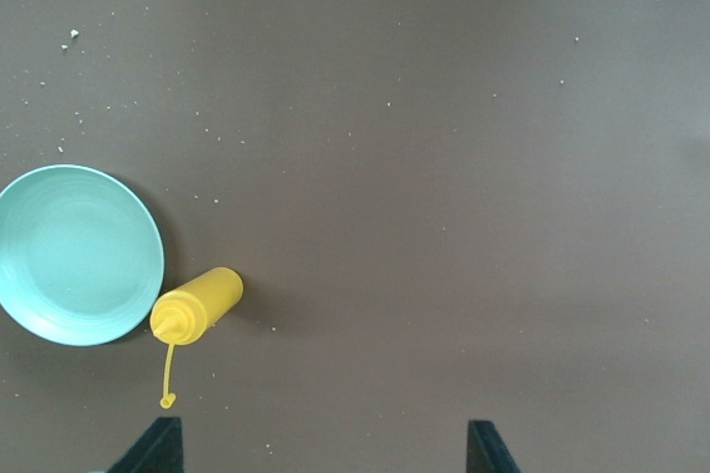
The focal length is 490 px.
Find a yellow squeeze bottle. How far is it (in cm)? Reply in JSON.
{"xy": [196, 305], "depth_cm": 40.9}
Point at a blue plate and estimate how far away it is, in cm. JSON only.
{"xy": [73, 251], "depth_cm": 54.1}
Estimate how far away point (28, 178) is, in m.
0.51
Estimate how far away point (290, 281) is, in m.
0.55
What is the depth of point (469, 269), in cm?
54.6
